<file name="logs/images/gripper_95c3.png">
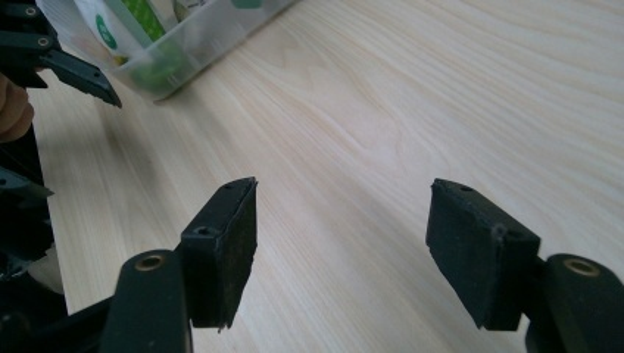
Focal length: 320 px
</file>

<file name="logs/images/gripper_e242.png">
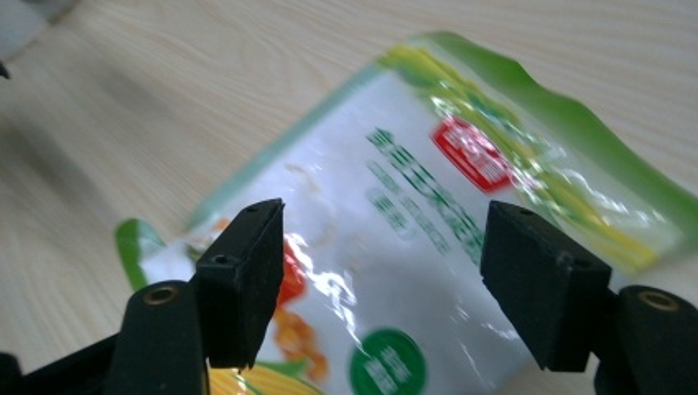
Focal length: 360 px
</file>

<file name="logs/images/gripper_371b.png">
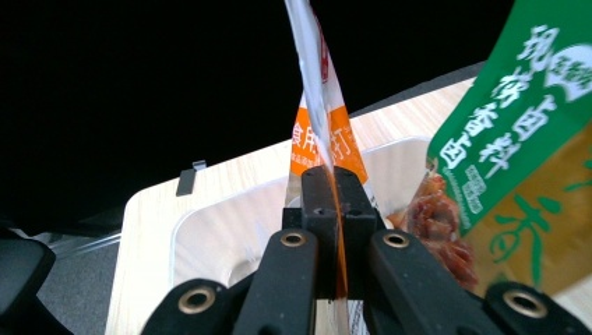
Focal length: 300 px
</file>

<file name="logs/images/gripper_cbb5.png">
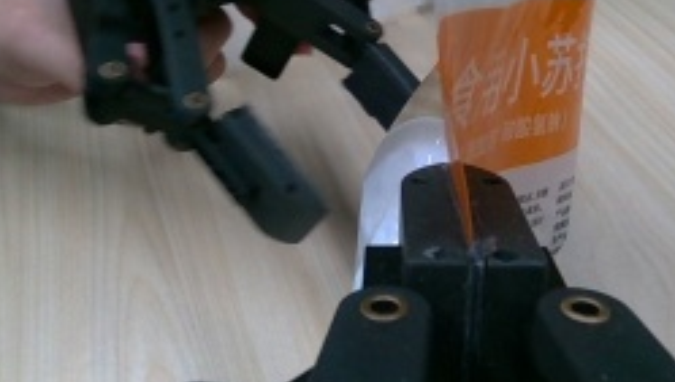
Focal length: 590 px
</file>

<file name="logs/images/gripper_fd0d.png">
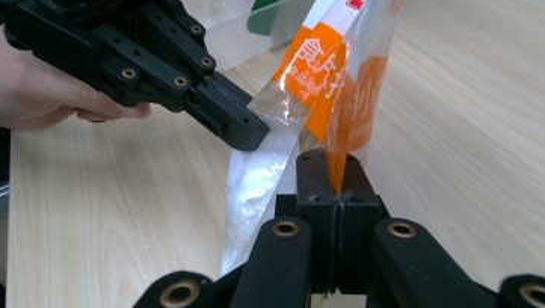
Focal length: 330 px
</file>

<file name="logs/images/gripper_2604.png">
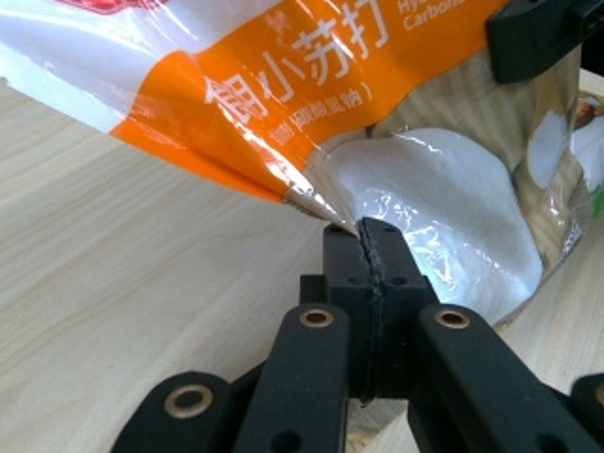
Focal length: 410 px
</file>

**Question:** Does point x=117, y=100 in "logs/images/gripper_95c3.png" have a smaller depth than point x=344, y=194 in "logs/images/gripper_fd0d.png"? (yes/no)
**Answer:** no

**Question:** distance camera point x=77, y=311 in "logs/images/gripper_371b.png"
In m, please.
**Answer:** about 1.022 meters

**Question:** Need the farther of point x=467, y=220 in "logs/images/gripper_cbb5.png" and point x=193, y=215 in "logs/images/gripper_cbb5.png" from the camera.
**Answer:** point x=193, y=215 in "logs/images/gripper_cbb5.png"

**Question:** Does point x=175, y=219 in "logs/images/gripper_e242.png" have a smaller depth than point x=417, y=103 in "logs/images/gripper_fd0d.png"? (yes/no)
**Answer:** yes

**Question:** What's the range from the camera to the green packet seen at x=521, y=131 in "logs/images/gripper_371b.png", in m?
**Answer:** about 0.172 meters

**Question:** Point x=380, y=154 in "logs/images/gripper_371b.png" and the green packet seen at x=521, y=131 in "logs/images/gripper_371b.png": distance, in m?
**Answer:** about 0.111 meters

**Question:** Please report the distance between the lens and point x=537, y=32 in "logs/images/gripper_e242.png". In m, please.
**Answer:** about 0.193 meters

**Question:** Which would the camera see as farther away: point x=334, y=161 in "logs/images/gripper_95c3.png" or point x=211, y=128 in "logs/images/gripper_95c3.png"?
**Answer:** point x=211, y=128 in "logs/images/gripper_95c3.png"

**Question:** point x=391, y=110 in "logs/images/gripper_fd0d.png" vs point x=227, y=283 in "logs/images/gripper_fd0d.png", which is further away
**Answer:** point x=391, y=110 in "logs/images/gripper_fd0d.png"

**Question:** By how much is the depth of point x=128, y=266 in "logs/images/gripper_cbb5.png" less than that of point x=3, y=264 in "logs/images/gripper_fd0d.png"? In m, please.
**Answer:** 0.066 meters

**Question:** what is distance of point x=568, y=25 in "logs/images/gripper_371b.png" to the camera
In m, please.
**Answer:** about 0.155 meters

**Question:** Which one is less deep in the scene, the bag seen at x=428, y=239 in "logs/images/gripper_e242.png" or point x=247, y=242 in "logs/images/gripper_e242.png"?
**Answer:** point x=247, y=242 in "logs/images/gripper_e242.png"

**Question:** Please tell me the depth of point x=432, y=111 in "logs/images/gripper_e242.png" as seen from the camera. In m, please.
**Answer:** about 0.159 meters

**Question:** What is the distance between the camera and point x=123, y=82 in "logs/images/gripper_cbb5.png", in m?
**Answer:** about 0.165 meters

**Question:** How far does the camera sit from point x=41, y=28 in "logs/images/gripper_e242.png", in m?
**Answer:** about 0.302 meters

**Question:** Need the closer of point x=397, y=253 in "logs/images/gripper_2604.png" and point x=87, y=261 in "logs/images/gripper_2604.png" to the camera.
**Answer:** point x=397, y=253 in "logs/images/gripper_2604.png"

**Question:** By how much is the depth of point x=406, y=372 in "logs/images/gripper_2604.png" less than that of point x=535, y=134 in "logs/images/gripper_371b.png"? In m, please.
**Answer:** 0.082 meters

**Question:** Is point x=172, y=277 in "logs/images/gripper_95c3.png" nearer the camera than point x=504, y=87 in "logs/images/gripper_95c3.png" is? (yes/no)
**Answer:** yes

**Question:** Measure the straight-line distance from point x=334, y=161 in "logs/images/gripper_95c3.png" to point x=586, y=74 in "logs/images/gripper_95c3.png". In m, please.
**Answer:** about 0.157 meters

